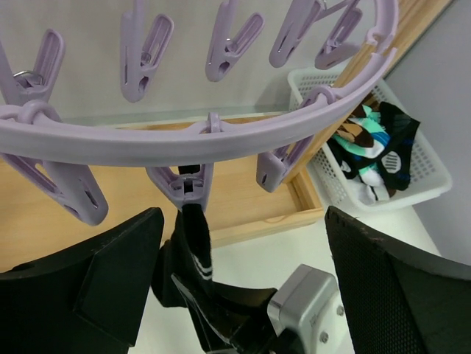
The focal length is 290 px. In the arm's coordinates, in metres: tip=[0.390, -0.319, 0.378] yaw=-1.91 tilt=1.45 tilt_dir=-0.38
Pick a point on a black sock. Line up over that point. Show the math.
Black sock: at (196, 236)
Going straight down, the gripper lands at: (182, 311)
Offset right in the image: about -0.020 m, after correcting for the viewing angle (in raw pixels, the point is right of the landing spot)
Offset up in the image: about -0.008 m, after correcting for the viewing angle (in raw pixels, the point is above the landing spot)
Image right, in the arm's axes = (cos(yaw), sin(yaw)) = (cos(-1.91), sin(-1.91)) = (-0.333, -0.943)
Image up, in the arm's axes = (-sin(yaw), cos(yaw)) = (0.943, -0.333)
Move = offset right * image right + offset up * image up = -0.020 * (-0.333, -0.943) + (-0.008) * (0.943, -0.333) = (-0.001, 0.022) m
Target = tip + move = (0.390, -0.319) + (-0.001, 0.022) = (0.389, -0.297) m
Distance to move = sqrt((-0.001)^2 + 0.022^2) = 0.022 m
Lined up before moving (within 0.02 m)? 0.022 >= 0.02, so no
